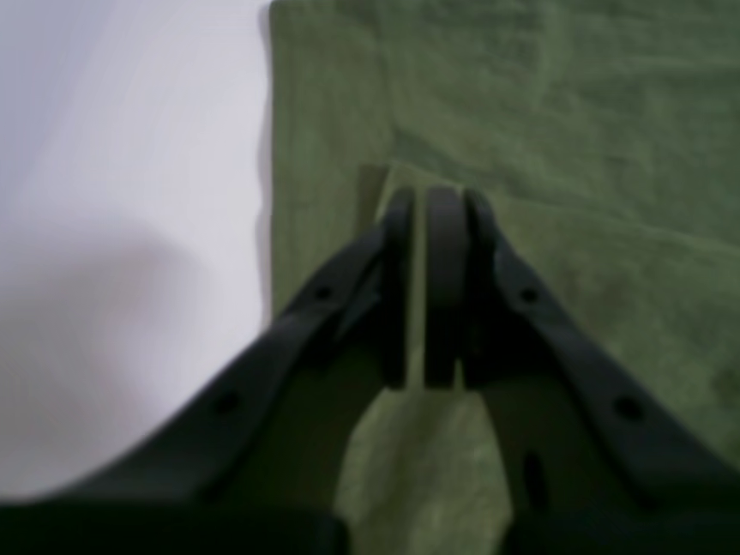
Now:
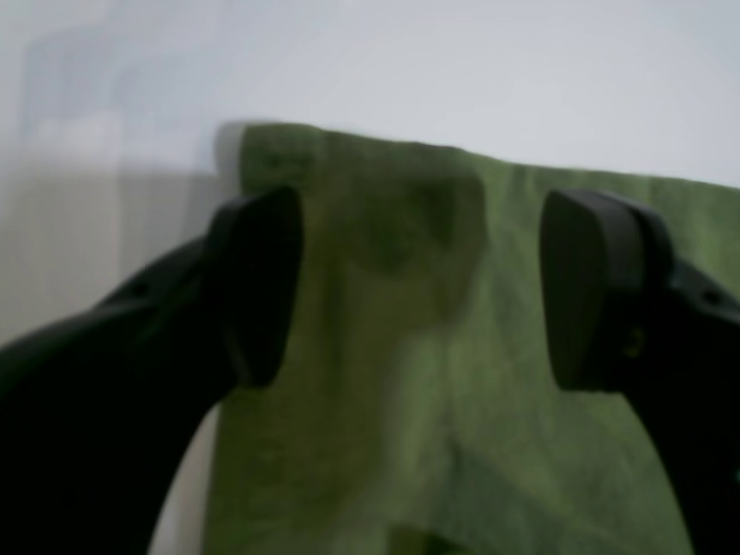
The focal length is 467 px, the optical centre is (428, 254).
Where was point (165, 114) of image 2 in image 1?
[238, 17]
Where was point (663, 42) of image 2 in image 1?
out of view
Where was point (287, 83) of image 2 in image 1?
out of view
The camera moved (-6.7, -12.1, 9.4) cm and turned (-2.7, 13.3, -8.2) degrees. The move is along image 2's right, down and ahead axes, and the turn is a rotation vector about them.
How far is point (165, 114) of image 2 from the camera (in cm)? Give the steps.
In image 1: (238, 17)
Lens distortion: small
Without the rotation = (238, 17) rotated by (2.7, -13.3, 8.2) degrees = (134, -82)
Disparity in y = -82 − 114 = -196 px
Pixels from centre = -82 − 254 = -336 px
Depth = (focal length × move down − pixels from centre × move ahead) ÷ disparity = (467 × (-12.1) − (-336) × 9.4) ÷ (-196) = (-5650.7 − (-3158.4)) ÷ (-196) = -2492.3 ÷ (-196) = 12.7 cm
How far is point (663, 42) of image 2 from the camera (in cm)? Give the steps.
In image 1: out of view, so can't triangulate
Depth by eye ≈ 16.8 cm
